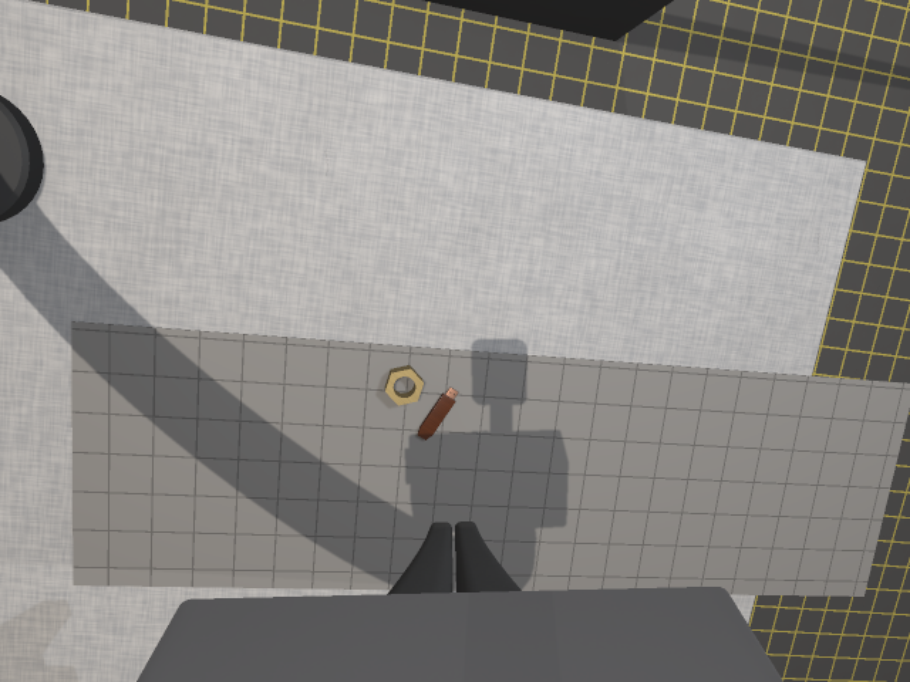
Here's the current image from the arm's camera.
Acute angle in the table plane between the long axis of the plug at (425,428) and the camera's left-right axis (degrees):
55
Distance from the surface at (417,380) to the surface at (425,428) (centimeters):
4
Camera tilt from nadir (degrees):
14
